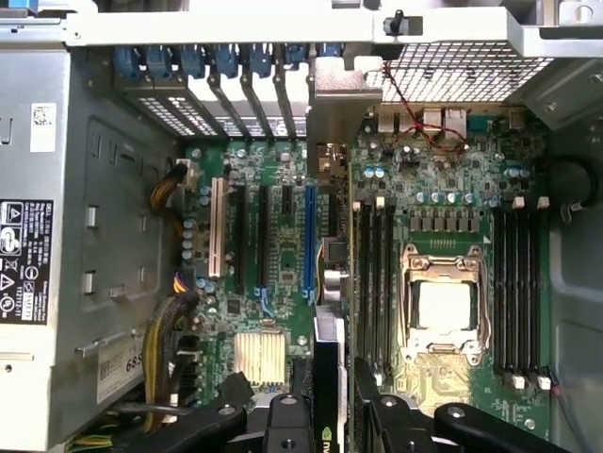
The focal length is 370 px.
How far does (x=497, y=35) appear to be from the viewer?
0.18 metres

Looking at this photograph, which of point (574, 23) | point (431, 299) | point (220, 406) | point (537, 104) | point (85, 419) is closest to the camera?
point (220, 406)

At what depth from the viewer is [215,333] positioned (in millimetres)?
330

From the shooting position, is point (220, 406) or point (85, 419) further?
point (85, 419)

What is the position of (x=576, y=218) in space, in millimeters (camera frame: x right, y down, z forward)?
(218, -10, 290)

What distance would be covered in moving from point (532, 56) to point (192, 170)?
0.25 m

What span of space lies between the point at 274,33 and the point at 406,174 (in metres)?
0.19

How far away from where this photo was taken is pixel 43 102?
0.632ft

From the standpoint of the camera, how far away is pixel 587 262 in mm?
274

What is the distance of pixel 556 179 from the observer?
1.014 ft

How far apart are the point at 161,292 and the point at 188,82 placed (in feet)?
0.56

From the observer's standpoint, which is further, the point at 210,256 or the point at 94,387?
the point at 210,256

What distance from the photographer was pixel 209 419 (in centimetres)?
9.5

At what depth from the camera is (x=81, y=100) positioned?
204 millimetres

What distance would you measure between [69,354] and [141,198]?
120 millimetres

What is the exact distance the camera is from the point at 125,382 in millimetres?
261

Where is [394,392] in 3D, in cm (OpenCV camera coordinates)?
(8.1, 13.9, 31.9)
